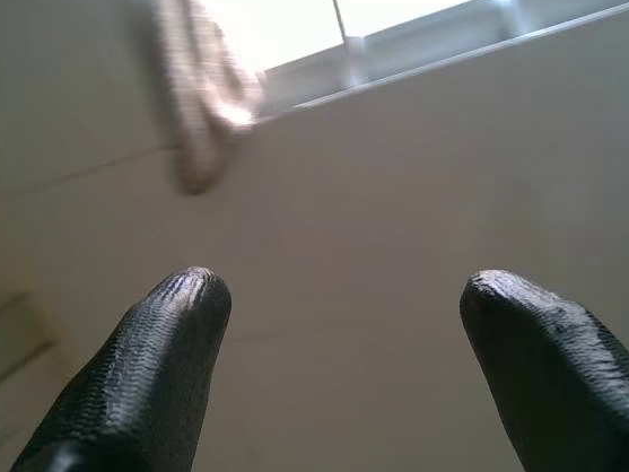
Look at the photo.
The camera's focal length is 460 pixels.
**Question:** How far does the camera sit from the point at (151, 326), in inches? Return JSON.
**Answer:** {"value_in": 2.8}

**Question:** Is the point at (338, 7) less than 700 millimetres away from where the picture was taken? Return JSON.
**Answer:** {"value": true}

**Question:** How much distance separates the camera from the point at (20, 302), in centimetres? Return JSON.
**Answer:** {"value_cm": 71.3}

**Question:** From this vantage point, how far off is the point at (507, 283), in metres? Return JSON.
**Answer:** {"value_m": 0.087}

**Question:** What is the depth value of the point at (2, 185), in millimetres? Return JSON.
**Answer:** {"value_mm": 786}

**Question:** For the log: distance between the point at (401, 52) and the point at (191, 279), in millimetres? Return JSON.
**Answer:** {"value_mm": 482}

